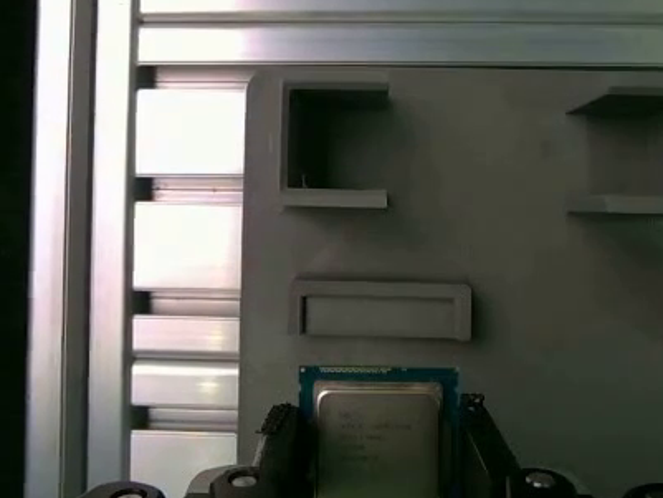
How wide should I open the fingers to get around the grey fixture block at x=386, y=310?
Approx. 1.7 centimeters

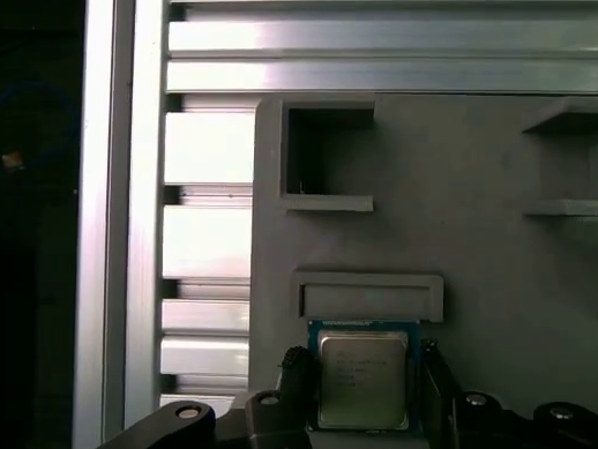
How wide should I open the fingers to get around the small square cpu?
Approx. 3.0 centimeters

